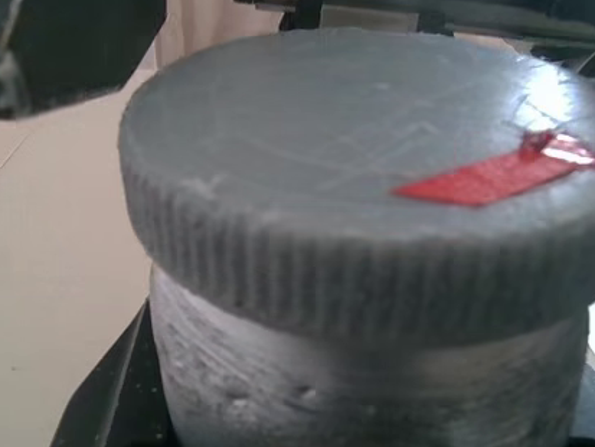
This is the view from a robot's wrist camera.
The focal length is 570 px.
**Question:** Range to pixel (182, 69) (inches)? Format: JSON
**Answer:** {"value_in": 2.8}

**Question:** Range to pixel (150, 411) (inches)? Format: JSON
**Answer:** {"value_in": 2.4}

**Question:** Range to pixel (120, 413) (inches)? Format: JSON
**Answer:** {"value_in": 2.4}

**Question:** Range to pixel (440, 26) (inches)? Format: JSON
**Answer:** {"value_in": 4.2}

